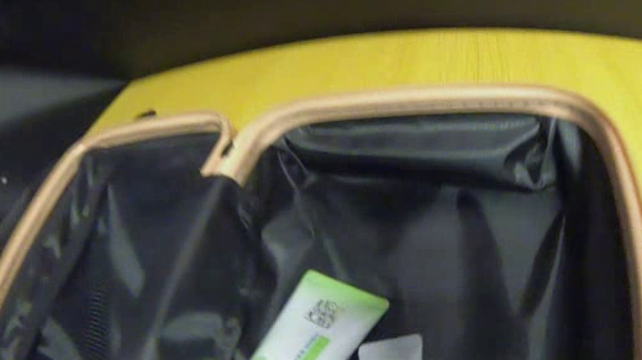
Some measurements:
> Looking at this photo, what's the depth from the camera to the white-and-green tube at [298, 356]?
Depth: 7.3 in.
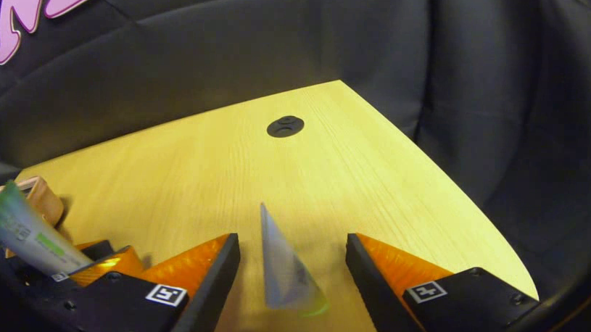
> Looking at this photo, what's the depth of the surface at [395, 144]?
Depth: 9.9 in.
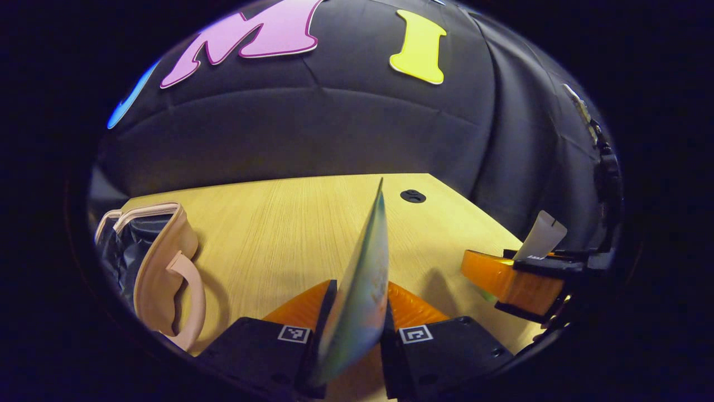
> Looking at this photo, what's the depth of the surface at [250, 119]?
Depth: 10.1 in.
